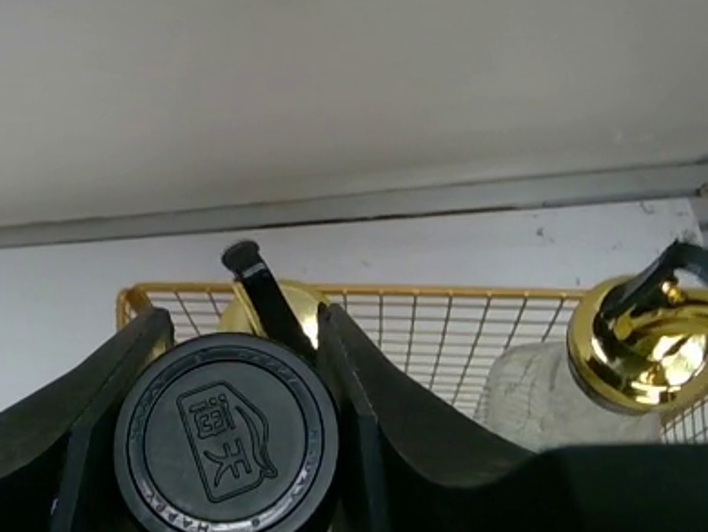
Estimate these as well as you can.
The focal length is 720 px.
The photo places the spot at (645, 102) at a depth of 51.7 centimetres.
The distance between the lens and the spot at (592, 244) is 54.4 centimetres.
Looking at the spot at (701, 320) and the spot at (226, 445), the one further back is the spot at (701, 320).
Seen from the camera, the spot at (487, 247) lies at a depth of 54.4 centimetres.
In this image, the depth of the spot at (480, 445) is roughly 8.0 centimetres.
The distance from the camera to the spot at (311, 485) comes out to 9.4 centimetres.
